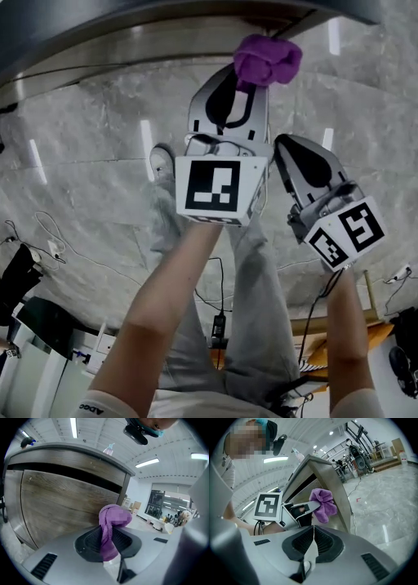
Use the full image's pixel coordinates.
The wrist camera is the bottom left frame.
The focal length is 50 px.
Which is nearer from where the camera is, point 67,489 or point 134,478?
point 67,489

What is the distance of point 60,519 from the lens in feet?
0.35

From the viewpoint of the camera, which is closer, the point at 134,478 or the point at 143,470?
the point at 143,470

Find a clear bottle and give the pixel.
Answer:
(109,449)

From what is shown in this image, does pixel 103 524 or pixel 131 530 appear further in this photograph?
pixel 103 524

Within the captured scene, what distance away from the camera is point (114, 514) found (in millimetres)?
96

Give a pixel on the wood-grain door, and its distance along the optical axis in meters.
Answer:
(61,506), 0.102 meters

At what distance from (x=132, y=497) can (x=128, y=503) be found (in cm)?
63.4

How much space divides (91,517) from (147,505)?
3981 millimetres

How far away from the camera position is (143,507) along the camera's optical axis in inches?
114.34

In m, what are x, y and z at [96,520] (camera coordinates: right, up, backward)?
(-0.026, -0.057, -0.139)

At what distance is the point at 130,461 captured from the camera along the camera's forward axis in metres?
2.00

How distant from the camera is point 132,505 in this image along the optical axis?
3718 mm

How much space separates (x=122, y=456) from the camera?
201.8 cm

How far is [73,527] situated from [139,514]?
399.0cm

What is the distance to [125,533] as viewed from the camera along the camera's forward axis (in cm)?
6.1

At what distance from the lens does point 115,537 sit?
80 millimetres

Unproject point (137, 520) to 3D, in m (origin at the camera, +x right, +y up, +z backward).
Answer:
(1.762, -1.058, -2.308)

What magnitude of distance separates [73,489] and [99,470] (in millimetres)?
79
